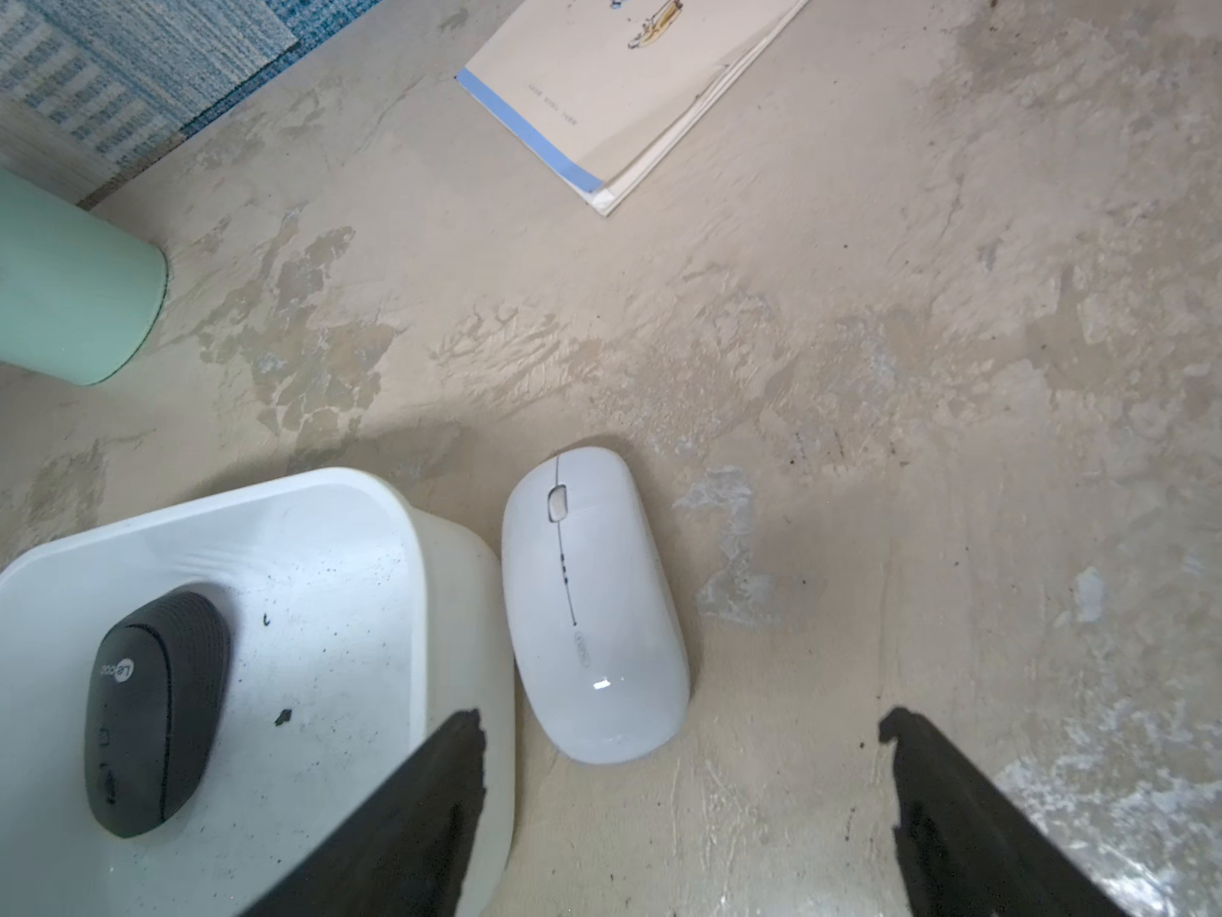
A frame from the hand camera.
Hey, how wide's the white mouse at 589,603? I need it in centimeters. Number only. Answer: 6
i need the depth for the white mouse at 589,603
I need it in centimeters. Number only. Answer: 18
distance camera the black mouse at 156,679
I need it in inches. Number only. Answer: 9
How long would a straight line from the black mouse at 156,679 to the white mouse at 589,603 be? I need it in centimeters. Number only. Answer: 22
